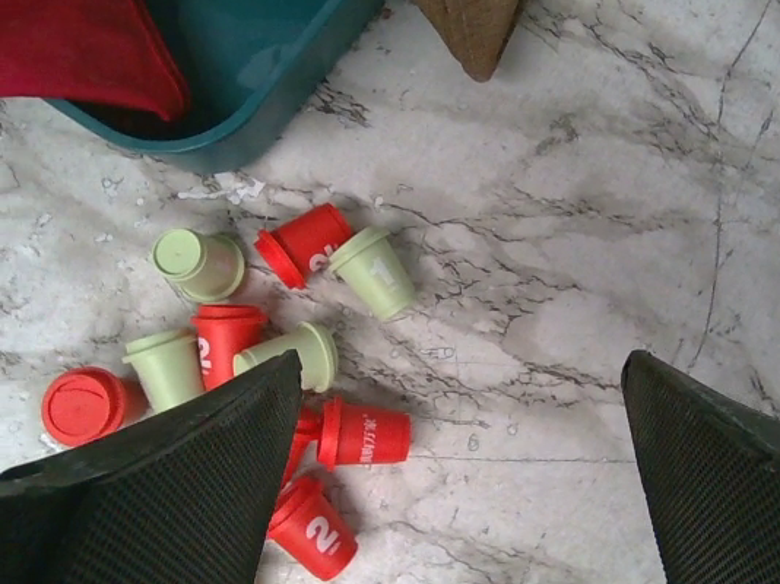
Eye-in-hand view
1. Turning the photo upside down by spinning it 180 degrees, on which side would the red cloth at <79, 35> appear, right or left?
Right.
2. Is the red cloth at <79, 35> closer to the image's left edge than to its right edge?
Yes.
